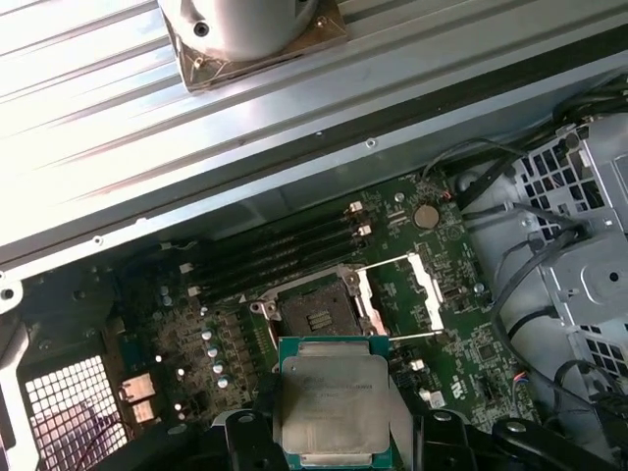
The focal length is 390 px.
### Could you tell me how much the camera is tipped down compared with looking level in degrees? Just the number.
84

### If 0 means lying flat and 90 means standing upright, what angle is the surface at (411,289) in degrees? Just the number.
2

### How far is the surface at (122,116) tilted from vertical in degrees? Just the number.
90

